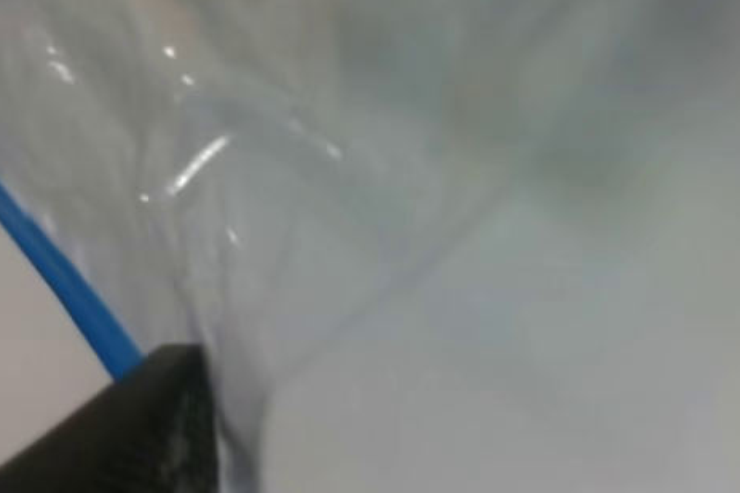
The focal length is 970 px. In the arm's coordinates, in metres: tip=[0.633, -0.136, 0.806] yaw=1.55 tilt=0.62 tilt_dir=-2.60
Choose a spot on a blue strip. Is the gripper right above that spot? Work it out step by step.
Blue strip: pixel (50, 259)
Going straight down, the gripper lands at: (613, 360)
Offset right in the picture: about -0.137 m
Offset up in the picture: about 0.020 m
Picture right, in the arm's axes = (cos(yaw), sin(yaw)) = (cos(1.55), sin(1.55)) = (0.021, 1.000)
Picture up, in the arm's axes = (-sin(yaw), cos(yaw)) = (-1.000, 0.021)
Move = offset right * picture right + offset up * picture up = -0.137 * (0.021, 1.000) + 0.020 * (-1.000, 0.021) = (-0.023, -0.137) m
Target = tip + move = (0.633, -0.136) + (-0.023, -0.137) = (0.610, -0.273) m
Length of the move = sqrt((-0.023)^2 + (-0.137)^2) = 0.139 m
Lined up (within 0.02 m)? 0.139 >= 0.02, so no
